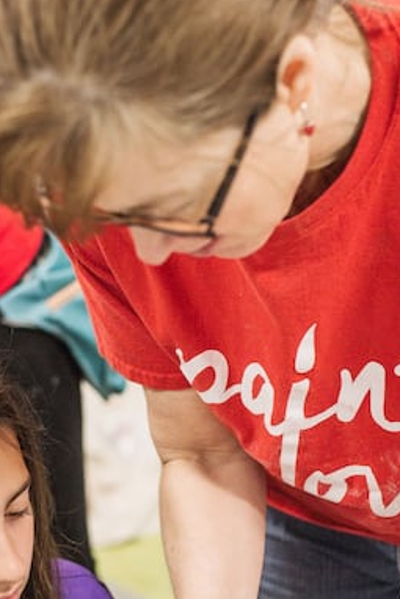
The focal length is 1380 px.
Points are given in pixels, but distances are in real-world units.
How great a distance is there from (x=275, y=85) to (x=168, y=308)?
0.32 metres

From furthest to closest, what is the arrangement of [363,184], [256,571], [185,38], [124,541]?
[124,541]
[256,571]
[363,184]
[185,38]

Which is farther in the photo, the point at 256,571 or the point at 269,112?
the point at 256,571

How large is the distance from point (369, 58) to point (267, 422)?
1.06 ft

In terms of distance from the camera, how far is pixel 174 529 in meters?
1.20

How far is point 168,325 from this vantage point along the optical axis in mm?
1106

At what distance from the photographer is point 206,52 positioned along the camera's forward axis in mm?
763

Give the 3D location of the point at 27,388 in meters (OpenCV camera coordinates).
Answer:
(-0.21, 0.11, 1.69)

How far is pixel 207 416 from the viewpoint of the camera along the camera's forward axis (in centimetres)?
121

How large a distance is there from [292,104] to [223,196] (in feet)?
0.22

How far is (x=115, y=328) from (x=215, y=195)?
14.3 inches

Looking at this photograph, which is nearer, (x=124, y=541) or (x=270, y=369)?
(x=270, y=369)

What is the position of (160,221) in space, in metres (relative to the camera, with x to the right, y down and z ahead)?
(-0.02, -0.05, 0.84)

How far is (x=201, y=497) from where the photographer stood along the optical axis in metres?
1.22

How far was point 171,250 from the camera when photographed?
0.87m

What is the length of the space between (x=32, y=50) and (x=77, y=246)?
1.11 feet

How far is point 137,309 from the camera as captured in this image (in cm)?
113

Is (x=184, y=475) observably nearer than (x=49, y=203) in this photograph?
No

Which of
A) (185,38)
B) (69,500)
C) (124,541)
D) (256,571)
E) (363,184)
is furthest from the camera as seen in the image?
(124,541)

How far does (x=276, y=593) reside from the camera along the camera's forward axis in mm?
1370

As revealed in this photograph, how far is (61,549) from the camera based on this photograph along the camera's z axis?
1.61m

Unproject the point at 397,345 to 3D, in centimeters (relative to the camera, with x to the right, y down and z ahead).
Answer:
(15, 3, 104)

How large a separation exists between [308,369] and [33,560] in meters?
0.34
